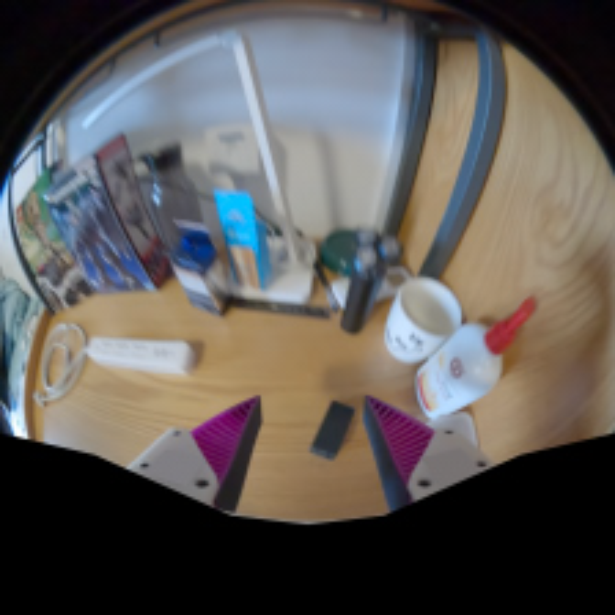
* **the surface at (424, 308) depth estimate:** 29.4 cm
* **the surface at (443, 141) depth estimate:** 25.0 cm
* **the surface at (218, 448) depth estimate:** 9.0 cm
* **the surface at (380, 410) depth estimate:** 13.1 cm
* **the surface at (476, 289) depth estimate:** 24.6 cm
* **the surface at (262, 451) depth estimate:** 25.0 cm
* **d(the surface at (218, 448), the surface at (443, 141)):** 43.0 cm
